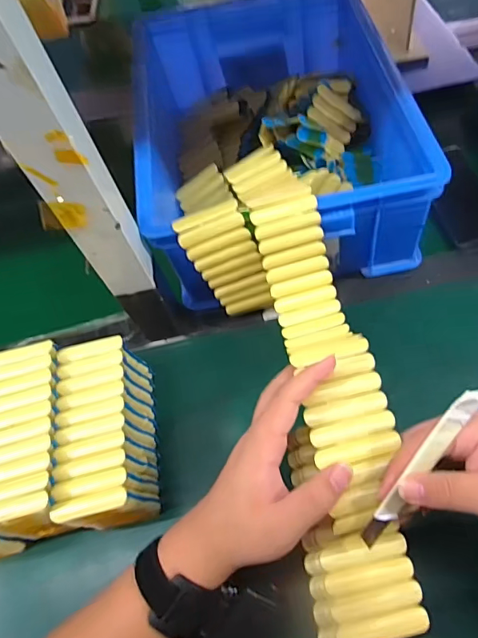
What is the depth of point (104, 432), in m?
0.384
